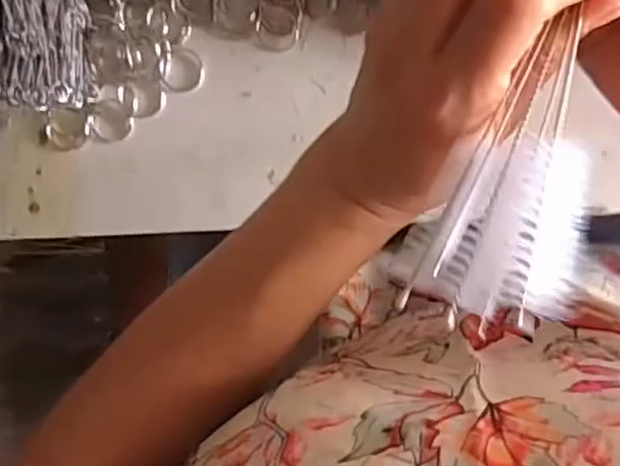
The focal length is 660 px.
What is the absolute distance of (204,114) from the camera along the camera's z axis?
0.377 m

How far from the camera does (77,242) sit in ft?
2.904

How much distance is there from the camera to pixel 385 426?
0.221 meters

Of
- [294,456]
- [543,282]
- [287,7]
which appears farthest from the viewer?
[287,7]

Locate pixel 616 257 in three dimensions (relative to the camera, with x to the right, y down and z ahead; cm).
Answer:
(18.8, 1.5, 40.4)

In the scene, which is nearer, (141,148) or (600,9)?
(600,9)

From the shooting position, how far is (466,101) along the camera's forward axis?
0.203 metres

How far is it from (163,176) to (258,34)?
0.320 feet

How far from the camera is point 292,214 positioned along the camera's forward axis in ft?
0.929

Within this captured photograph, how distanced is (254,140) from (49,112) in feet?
0.388

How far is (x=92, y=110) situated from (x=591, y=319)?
28.3 centimetres

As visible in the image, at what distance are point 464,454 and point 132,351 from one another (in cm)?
16.4

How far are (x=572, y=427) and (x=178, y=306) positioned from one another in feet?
0.563

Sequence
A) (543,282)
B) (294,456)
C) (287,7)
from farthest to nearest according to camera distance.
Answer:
(287,7)
(294,456)
(543,282)

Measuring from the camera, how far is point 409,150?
0.753 feet

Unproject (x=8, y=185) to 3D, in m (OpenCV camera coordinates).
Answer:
(-0.174, -0.027, 0.382)

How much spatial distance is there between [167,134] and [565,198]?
0.247 m

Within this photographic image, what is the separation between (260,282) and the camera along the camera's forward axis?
0.924ft

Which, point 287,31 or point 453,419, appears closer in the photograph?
point 453,419

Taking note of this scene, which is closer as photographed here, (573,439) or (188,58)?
(573,439)

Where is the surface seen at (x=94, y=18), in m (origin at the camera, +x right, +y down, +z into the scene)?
(-0.120, -0.119, 0.367)

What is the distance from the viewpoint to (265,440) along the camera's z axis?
0.230m

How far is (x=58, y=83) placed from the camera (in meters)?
0.361
